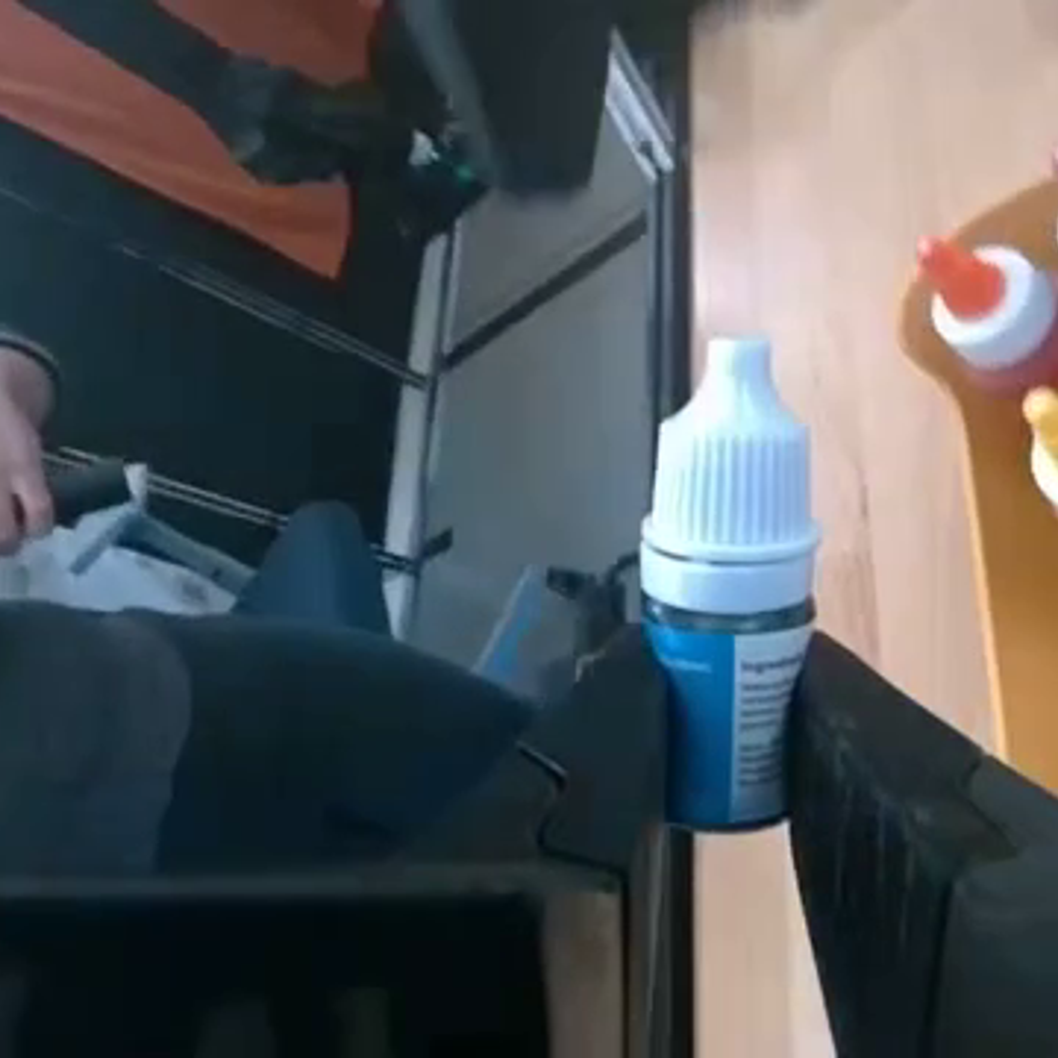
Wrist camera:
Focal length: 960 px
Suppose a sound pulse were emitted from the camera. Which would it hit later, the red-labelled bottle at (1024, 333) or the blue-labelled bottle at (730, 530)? the red-labelled bottle
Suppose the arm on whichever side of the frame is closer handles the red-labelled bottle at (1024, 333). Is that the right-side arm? yes
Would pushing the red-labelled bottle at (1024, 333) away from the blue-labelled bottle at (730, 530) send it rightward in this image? yes
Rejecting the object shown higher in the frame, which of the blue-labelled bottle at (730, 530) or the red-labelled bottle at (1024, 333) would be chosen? the blue-labelled bottle
